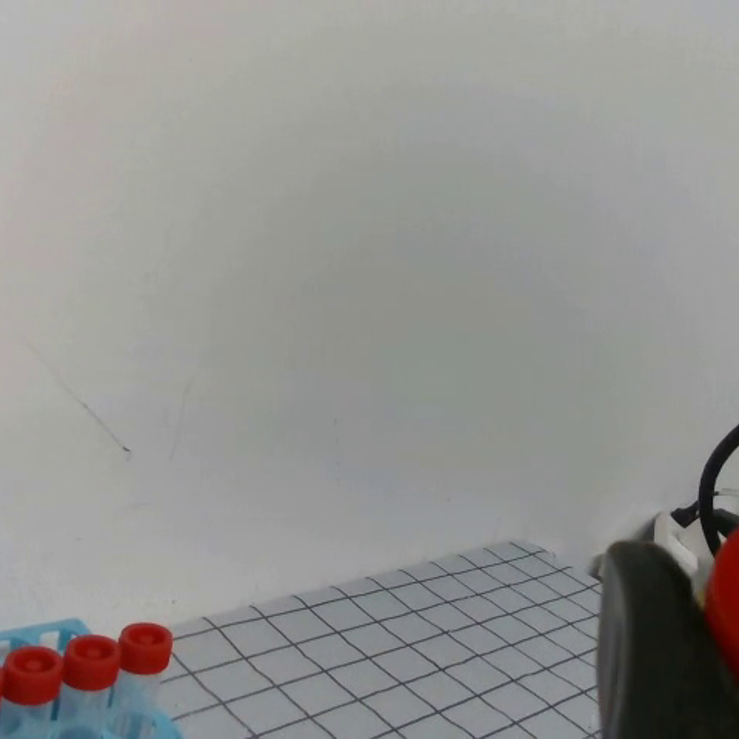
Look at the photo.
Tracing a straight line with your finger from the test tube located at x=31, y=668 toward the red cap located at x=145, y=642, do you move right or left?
right
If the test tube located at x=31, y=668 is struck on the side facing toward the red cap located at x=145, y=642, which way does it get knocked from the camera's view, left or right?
left
